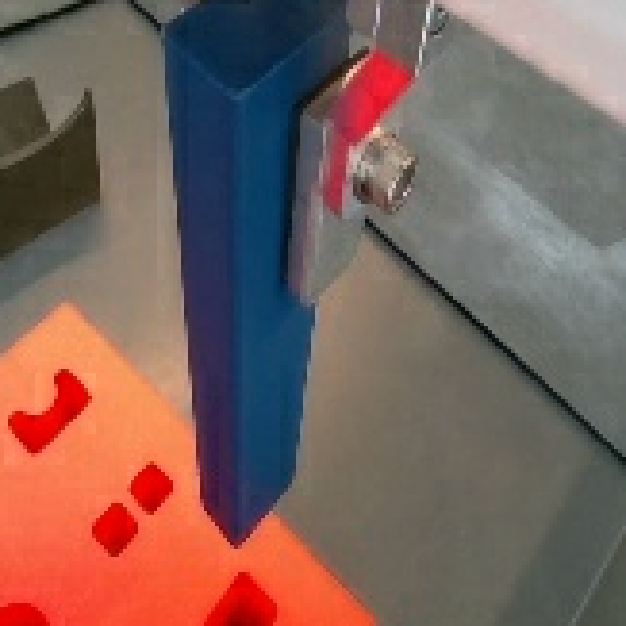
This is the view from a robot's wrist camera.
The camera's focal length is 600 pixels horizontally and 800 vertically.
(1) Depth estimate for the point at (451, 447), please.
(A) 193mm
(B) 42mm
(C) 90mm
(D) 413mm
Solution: (D)
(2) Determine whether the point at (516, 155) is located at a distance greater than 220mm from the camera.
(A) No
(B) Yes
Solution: (B)
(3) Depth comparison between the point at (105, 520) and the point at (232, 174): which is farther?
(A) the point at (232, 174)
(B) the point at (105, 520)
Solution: (B)
